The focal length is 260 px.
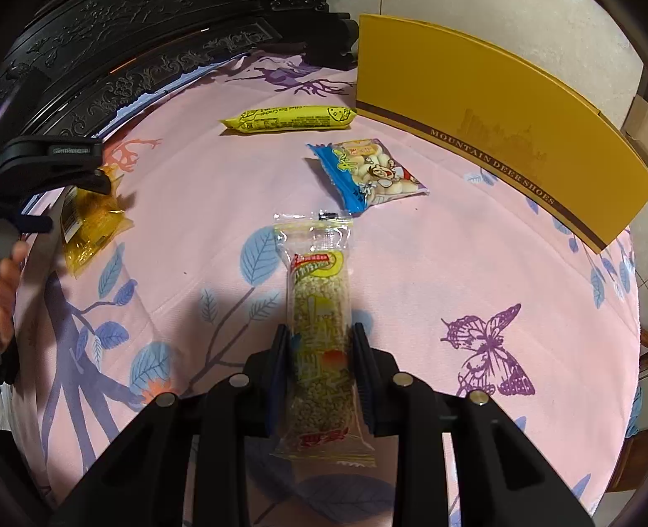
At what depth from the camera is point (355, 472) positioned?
0.090 meters

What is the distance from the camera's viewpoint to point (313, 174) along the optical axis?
0.633 feet

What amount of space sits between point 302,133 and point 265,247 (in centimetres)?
13.7

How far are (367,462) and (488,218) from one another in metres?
0.188

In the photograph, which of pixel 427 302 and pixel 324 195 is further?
pixel 324 195

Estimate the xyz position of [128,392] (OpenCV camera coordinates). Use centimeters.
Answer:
(-11.7, 7.6, 10.4)

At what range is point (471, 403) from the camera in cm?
6.0

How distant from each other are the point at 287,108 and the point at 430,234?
178 mm

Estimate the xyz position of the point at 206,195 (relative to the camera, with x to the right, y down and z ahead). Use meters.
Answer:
(-0.094, -0.055, 0.184)

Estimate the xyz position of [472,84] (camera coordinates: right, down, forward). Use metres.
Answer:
(0.125, -0.152, 0.148)

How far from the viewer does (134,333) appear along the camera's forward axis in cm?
12.4

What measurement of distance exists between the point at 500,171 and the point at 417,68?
0.125 meters

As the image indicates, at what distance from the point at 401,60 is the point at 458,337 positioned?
230 millimetres

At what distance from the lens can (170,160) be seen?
21.7cm

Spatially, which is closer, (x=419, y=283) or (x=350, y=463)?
(x=350, y=463)

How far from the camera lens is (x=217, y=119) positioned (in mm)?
256

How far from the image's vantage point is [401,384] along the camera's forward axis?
0.235 feet

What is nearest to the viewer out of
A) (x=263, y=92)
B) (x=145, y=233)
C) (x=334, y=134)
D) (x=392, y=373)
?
(x=392, y=373)

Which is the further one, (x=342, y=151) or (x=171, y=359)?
(x=342, y=151)

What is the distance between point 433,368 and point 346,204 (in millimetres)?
108

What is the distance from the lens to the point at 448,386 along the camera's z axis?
4.38 inches

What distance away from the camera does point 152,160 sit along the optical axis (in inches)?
8.71

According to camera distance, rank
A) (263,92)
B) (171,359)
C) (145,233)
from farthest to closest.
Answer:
(263,92), (145,233), (171,359)
